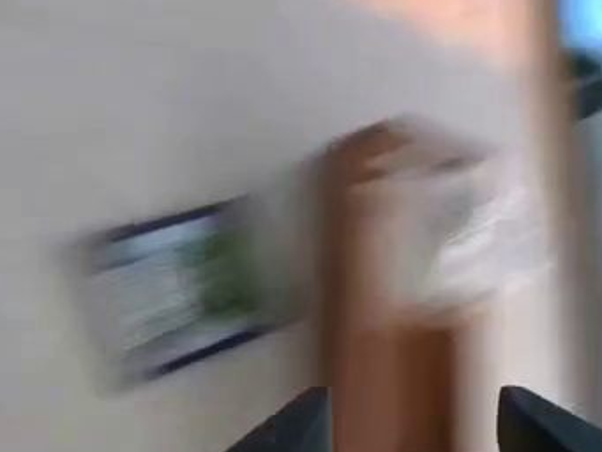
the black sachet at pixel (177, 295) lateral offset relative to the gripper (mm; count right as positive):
-96
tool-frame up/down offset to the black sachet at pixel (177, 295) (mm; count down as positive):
25
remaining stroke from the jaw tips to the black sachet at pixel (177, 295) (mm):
141
